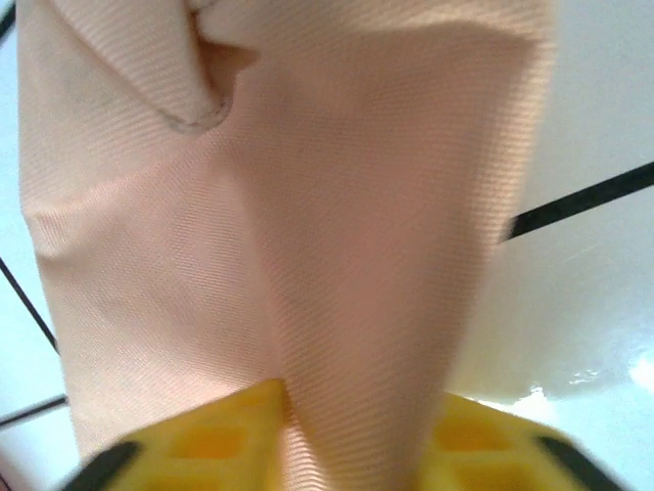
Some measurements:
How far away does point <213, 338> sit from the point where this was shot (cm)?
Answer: About 10.4 cm.
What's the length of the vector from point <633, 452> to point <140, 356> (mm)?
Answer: About 124 mm.
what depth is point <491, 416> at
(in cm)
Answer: About 7.0 cm.
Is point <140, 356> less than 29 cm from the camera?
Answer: Yes.
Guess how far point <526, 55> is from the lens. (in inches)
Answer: About 2.5 in.
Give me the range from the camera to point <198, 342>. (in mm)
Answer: About 106 mm.
